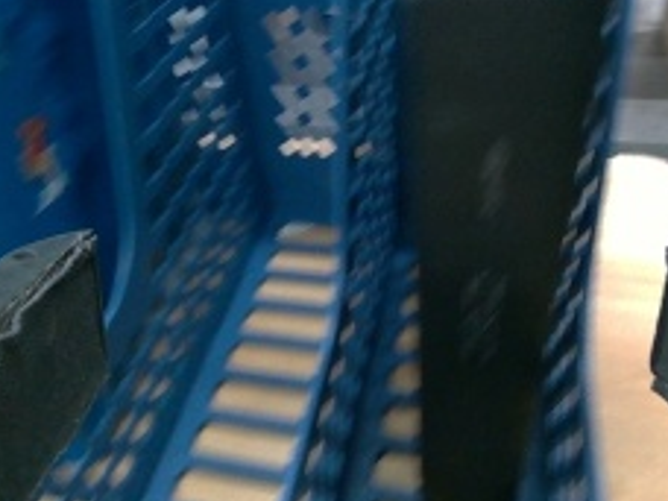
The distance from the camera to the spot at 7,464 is 0.068m.
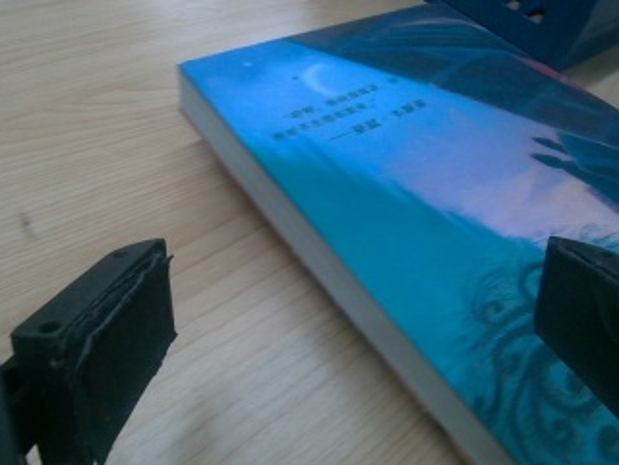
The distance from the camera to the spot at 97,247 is 0.161m.
